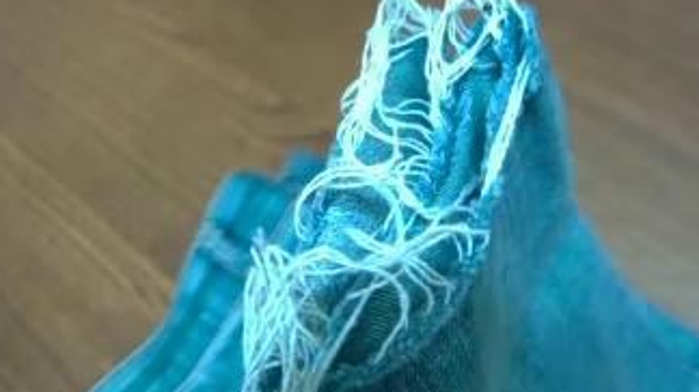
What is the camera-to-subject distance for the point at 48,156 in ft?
1.391

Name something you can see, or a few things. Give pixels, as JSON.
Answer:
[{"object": "frayed leg hem", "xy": [367, 266]}]

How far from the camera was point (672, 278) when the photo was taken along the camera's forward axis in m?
0.336

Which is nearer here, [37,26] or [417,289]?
[417,289]

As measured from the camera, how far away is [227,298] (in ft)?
1.011

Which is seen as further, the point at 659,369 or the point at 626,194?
the point at 626,194

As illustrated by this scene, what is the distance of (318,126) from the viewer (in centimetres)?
40.0

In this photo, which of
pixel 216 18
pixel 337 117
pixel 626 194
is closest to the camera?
pixel 626 194

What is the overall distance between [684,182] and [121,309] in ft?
0.975

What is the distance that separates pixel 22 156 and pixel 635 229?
35.5 centimetres

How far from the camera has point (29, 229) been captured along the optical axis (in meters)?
0.406

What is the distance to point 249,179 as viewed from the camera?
12.19 inches

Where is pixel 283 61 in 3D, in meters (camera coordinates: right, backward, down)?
(-0.040, -0.421, -0.080)

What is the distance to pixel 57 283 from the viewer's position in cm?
38.9

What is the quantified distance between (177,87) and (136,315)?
0.143 meters

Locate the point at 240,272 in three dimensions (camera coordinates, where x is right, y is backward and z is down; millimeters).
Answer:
(-48, -304, 34)

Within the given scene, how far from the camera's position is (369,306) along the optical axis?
0.108 m

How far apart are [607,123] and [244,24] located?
21.8 cm
